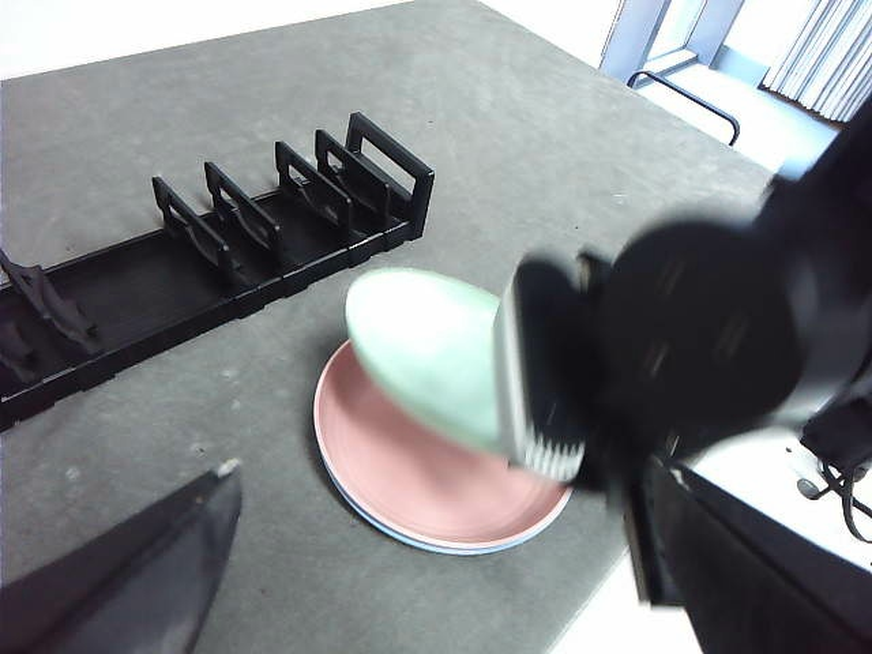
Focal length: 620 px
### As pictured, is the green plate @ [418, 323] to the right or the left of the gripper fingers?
Left

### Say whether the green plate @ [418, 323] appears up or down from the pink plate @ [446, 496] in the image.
Up

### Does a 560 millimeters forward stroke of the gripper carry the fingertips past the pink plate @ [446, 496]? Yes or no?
Yes

